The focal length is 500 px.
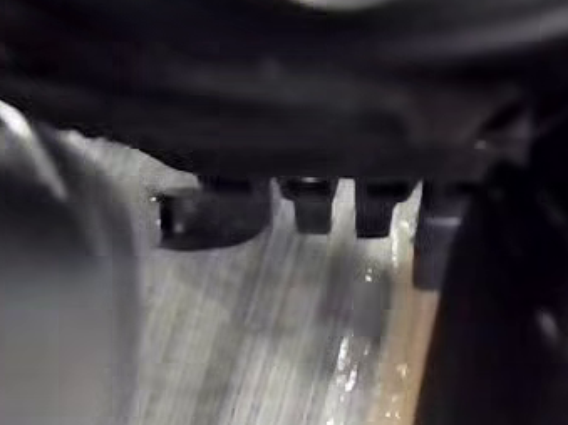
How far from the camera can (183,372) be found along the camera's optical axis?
563 mm

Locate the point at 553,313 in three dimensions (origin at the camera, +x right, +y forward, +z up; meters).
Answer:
(0.026, 0.045, -0.010)

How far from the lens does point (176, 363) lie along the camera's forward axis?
22.12 inches

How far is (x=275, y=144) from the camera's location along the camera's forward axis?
0.063 m

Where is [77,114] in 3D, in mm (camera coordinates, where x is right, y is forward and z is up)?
(-23, 62, 11)

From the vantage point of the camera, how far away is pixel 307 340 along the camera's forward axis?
0.598 m

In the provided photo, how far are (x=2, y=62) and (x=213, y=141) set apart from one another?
23 millimetres

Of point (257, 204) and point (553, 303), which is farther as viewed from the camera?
point (257, 204)

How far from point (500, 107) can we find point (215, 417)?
58.2cm

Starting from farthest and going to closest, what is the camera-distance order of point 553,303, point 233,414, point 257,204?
point 233,414
point 257,204
point 553,303

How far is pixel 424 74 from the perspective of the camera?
1.96 inches

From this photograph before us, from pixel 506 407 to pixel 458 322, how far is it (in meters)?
0.012

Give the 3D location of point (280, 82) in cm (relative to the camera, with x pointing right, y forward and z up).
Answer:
(0.0, 5.3, 1.3)

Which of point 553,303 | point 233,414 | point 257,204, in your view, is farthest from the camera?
point 233,414

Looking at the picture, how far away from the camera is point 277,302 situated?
0.591 meters

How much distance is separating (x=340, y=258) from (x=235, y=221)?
1.612ft

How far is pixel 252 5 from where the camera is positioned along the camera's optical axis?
4.8 cm

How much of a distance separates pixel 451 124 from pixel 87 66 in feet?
0.126

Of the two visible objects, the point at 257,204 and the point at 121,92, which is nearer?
the point at 121,92

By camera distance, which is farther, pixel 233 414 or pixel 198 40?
pixel 233 414

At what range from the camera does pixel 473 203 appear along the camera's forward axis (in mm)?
60

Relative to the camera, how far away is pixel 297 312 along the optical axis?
596 millimetres

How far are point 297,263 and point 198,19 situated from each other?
55.5 cm
